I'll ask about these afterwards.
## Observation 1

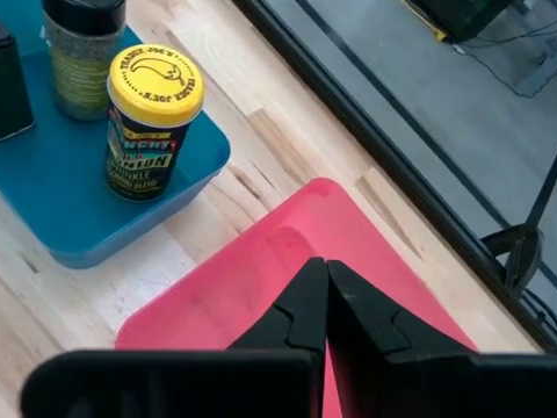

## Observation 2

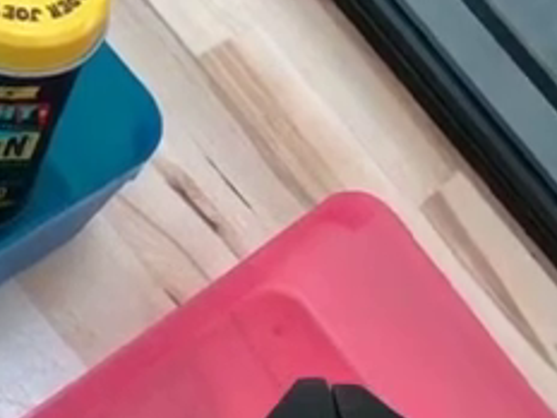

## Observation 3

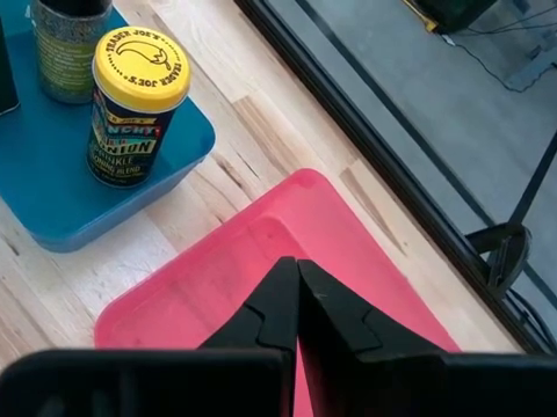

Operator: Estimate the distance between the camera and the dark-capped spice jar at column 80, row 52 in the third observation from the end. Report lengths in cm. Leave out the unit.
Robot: 23.7
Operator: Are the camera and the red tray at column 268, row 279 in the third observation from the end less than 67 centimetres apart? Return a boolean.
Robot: True
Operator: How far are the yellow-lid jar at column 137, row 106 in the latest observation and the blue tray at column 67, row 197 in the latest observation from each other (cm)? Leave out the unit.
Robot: 10.8
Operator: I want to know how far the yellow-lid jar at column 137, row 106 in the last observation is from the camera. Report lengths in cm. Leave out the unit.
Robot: 19.1
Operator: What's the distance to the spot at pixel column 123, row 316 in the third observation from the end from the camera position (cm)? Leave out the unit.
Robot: 25.1
